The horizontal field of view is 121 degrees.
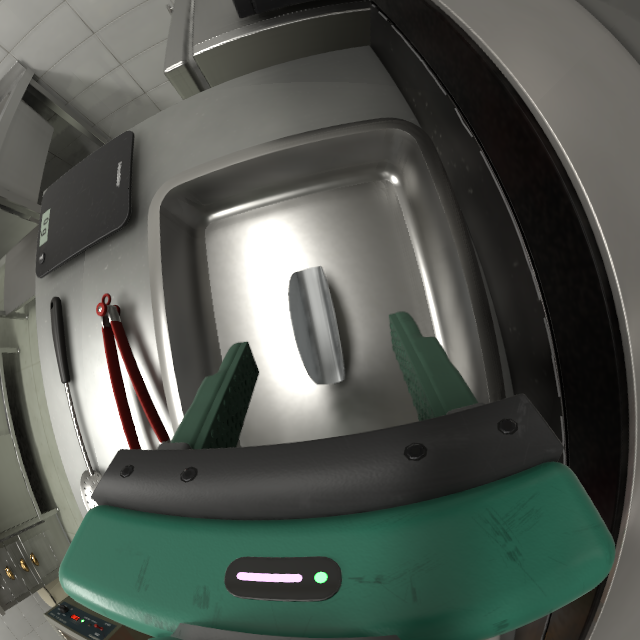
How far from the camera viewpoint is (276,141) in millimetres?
231

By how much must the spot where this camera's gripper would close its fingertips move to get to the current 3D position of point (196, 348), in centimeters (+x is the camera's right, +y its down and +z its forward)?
(-11.4, 1.4, 11.0)

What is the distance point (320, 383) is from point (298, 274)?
101 mm

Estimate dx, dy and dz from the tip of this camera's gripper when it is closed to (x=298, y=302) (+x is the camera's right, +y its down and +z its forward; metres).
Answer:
(-0.019, -0.028, 0.109)

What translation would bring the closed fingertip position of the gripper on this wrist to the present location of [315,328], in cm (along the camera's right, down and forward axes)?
(-0.4, -0.5, 12.1)

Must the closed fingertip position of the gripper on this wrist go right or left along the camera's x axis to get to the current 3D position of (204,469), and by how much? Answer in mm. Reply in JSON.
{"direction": "left", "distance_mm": 27}

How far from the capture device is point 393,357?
0.875 feet

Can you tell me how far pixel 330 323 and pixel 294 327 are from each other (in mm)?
46

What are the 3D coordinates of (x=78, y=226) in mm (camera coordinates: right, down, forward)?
(-331, -128, 309)

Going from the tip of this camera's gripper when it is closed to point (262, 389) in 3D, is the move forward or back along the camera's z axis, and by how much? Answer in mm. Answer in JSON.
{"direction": "forward", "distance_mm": 126}

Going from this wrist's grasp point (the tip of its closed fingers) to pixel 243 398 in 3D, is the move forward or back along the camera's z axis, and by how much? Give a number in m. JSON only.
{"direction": "back", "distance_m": 0.023}

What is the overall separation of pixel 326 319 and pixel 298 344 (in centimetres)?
4.8

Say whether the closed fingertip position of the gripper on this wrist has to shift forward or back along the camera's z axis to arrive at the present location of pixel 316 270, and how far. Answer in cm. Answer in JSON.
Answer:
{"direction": "forward", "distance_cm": 12.5}

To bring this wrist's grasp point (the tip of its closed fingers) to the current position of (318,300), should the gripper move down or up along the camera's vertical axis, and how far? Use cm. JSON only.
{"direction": "up", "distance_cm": 3.0}

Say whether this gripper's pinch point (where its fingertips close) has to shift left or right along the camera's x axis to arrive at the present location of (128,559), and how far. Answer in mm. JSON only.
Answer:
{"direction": "left", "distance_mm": 38}

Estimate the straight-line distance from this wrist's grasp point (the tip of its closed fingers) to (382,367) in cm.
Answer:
13.1

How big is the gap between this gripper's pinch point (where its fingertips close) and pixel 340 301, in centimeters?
12.9

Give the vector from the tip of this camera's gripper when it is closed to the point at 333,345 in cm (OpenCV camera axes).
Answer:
(1.2, 1.0, 11.7)

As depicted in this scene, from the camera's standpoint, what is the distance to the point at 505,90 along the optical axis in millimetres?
134

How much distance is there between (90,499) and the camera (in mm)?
292
